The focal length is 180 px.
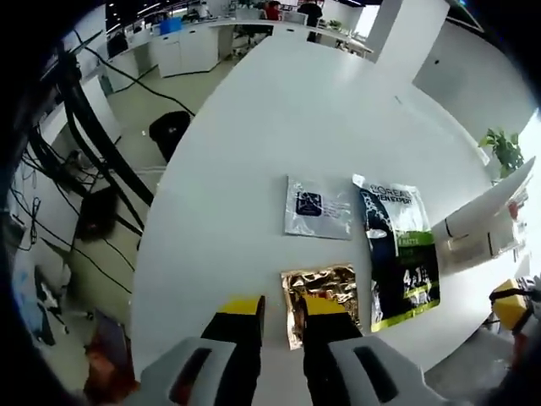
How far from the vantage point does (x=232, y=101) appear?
0.219 metres

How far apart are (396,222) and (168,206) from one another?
231 millimetres

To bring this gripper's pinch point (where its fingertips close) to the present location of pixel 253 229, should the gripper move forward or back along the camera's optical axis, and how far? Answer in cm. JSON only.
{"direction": "forward", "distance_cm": 2.1}

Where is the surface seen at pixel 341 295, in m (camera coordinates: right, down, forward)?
(0.052, 0.067, 0.130)

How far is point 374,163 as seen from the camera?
20.0 centimetres

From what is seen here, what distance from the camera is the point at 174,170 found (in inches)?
6.28

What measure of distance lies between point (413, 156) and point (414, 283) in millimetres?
216

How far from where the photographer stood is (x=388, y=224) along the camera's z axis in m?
0.160

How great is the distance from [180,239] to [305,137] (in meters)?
0.175

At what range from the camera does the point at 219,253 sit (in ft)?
0.439

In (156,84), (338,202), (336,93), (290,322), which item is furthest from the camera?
(156,84)

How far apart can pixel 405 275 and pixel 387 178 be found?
0.395ft

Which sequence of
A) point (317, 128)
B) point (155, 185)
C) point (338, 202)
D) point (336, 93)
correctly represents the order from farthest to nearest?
point (155, 185)
point (336, 93)
point (317, 128)
point (338, 202)

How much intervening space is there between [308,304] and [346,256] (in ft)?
0.233

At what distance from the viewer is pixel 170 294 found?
0.113 m

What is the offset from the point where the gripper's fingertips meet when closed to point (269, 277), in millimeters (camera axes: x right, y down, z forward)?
(-5, -2, 7)

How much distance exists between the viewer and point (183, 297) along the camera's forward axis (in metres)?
0.115

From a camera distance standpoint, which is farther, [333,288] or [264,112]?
[264,112]

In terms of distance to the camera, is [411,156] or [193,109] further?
[193,109]

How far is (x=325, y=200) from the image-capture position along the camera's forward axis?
0.165 m

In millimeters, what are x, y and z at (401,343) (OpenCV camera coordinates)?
(125, 132, 112)

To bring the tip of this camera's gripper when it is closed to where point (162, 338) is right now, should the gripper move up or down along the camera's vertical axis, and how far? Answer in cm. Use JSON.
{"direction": "down", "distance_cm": 5.1}

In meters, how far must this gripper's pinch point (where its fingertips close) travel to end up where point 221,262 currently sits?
0.044

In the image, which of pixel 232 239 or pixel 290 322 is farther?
pixel 232 239

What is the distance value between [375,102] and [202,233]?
0.412 metres

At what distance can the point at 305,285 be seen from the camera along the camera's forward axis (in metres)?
0.131

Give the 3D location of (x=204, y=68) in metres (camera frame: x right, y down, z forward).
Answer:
(-1.015, -1.961, 1.657)
